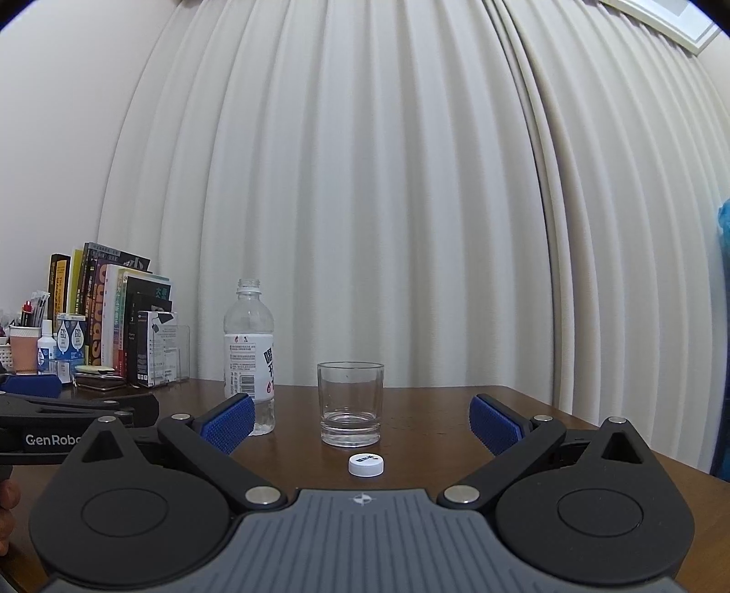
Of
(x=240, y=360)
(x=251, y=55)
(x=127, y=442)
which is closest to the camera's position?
(x=127, y=442)

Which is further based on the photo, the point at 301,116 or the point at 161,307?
the point at 301,116

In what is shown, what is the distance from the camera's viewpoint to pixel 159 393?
1.752ft

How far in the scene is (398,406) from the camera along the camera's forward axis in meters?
0.54

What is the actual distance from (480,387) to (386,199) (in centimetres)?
48.1

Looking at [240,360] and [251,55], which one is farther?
[251,55]

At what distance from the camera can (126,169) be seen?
81.6 cm

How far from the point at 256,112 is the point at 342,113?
0.25m

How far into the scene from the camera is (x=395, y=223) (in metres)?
0.78

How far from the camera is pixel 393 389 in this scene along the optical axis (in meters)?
0.69

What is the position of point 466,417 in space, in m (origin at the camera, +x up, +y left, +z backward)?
(-0.141, -0.140, -0.449)

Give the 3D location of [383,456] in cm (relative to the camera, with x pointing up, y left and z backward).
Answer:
(-13.5, -1.7, -30.9)

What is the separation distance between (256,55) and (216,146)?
38.0 centimetres

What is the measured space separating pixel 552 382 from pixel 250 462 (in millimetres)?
678

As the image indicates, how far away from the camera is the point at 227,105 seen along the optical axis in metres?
0.80

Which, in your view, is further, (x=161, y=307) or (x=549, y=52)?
(x=549, y=52)

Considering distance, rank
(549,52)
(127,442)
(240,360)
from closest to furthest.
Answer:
(127,442), (240,360), (549,52)

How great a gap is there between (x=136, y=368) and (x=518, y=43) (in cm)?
132.1

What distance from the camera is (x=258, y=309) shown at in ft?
1.23

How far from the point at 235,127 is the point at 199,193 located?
8.38 inches

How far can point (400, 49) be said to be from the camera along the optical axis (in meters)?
0.80

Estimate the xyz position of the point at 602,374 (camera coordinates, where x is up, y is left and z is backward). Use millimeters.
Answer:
(-134, -541, -640)

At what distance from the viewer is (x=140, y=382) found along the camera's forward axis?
0.56 meters
